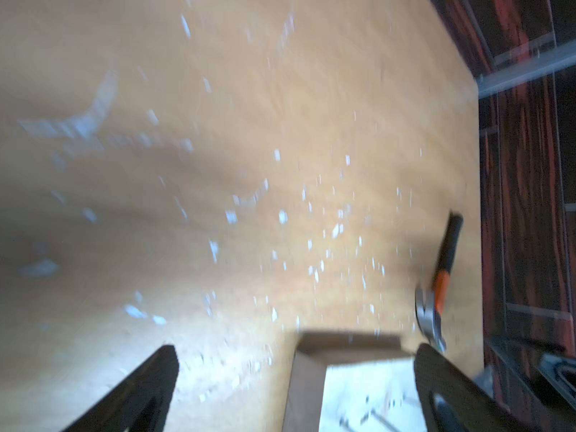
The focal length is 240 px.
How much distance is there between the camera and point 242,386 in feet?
0.604

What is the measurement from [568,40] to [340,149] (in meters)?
0.737

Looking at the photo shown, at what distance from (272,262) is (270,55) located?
175mm

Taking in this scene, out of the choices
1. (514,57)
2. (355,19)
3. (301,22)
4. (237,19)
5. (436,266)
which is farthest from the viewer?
(514,57)

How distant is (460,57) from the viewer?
600 mm

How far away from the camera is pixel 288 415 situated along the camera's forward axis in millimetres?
206

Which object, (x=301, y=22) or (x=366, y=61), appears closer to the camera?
(x=301, y=22)

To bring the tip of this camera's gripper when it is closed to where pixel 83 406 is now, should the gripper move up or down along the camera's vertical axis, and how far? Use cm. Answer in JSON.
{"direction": "down", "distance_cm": 4.3}

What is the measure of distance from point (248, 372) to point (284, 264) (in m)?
0.084

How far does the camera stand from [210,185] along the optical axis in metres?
0.178

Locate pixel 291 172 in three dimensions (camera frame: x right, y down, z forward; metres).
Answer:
(0.003, -0.038, 0.228)

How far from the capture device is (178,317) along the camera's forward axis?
15.9cm

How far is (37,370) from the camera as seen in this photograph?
11.8 centimetres

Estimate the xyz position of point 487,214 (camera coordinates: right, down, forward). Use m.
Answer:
(0.539, -0.004, 0.652)

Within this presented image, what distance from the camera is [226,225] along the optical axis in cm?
18.4

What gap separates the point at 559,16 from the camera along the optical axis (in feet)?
1.702

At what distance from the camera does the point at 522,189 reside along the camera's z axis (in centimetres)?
60.7

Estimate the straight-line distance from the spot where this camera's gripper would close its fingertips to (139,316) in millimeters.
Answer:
103

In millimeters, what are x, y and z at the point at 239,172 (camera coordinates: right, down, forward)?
(-38, -32, 194)

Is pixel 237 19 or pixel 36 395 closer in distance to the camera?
pixel 36 395

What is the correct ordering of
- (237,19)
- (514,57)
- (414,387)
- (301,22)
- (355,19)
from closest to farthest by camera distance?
(414,387), (237,19), (301,22), (355,19), (514,57)

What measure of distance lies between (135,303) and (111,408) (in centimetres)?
9.1

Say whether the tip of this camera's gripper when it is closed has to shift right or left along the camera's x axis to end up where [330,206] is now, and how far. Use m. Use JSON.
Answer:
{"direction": "right", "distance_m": 0.045}

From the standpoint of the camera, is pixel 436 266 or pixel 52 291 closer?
pixel 52 291

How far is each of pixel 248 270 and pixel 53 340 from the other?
114mm

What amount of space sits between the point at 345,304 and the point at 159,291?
189 millimetres

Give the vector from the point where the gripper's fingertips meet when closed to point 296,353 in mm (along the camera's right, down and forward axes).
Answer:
(8, 65, 123)
